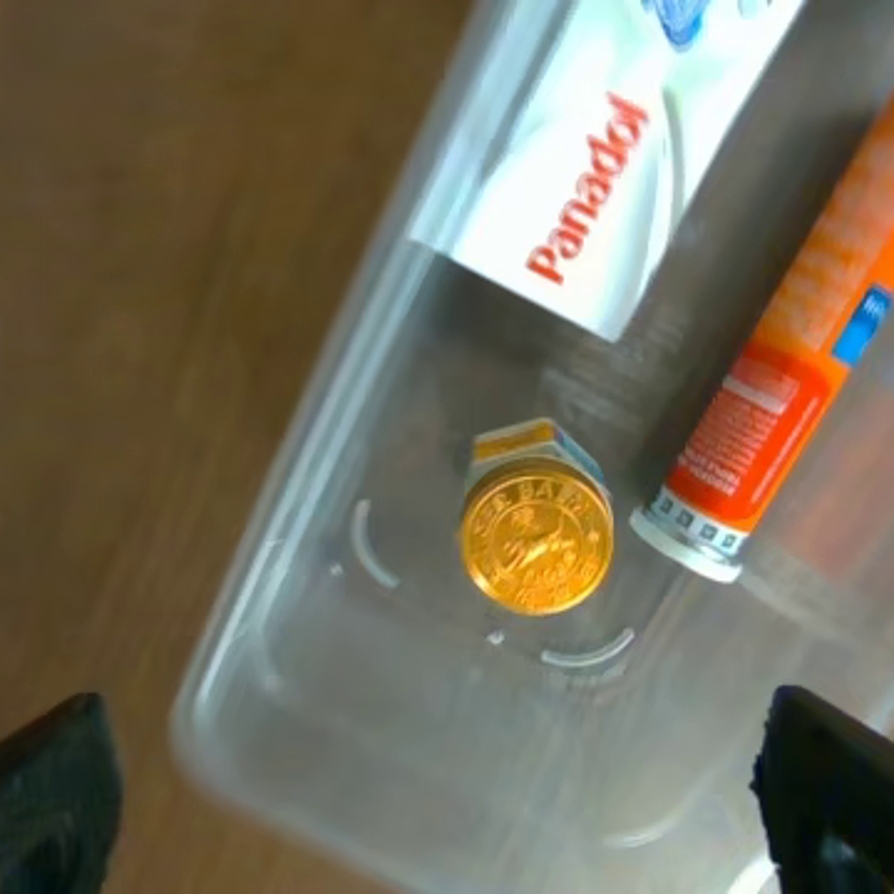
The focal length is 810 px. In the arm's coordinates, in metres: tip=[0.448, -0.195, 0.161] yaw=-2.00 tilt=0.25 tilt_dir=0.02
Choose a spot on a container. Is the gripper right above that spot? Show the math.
Container: pixel (485, 748)
Where the gripper would land: (494, 470)
Offset right in the picture ≈ -0.003 m
Offset up in the picture ≈ -0.114 m
Picture right, in the arm's axes = (cos(yaw), sin(yaw)) = (cos(-2.00), sin(-2.00)) = (-0.416, -0.909)
Picture up, in the arm's axes = (-sin(yaw), cos(yaw)) = (0.909, -0.416)
Move = offset right × picture right + offset up × picture up = -0.003 × (-0.416, -0.909) + (-0.114) × (0.909, -0.416) = (-0.102, 0.050) m
New position = tip + move = (0.448, -0.195) + (-0.102, 0.050) = (0.346, -0.145) m
Length of the move = √((-0.102)² + 0.050²) = 0.114 m
Lined up (within 0.02 m)? 0.114 ≥ 0.02, so no
